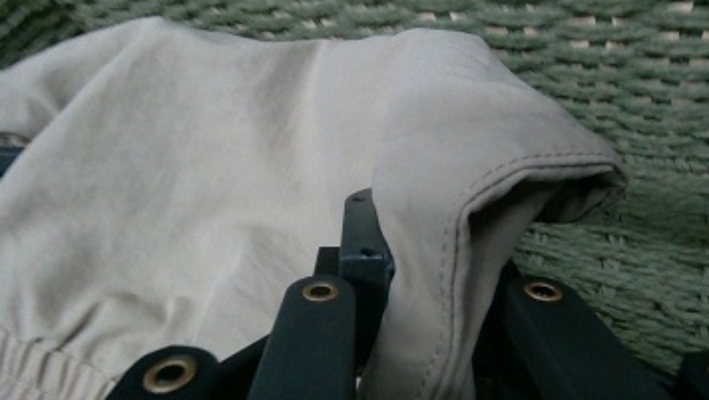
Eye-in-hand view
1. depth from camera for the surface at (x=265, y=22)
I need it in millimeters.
197 mm.
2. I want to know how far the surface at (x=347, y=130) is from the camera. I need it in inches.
5.7 in or so.
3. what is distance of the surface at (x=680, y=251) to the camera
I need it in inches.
5.8 in or so.
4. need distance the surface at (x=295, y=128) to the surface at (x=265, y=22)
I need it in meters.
Approximately 0.068 m.
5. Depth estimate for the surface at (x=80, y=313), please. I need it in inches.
5.7 in from the camera.
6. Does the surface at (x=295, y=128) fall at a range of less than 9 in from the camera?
yes
